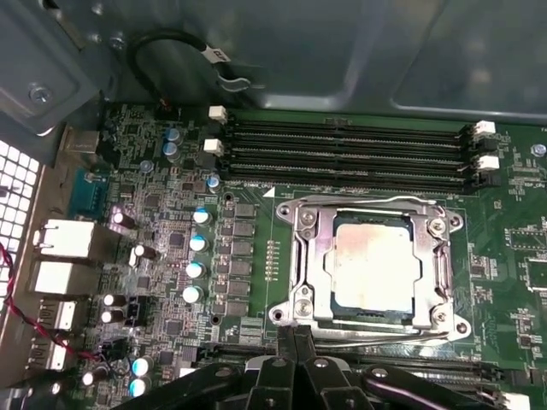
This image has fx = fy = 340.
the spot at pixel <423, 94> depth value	7.3 in.
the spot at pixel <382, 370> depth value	4.2 in.
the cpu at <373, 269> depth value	6.9 in.
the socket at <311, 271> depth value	7.0 in.
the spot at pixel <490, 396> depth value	6.2 in.
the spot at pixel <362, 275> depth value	6.8 in.
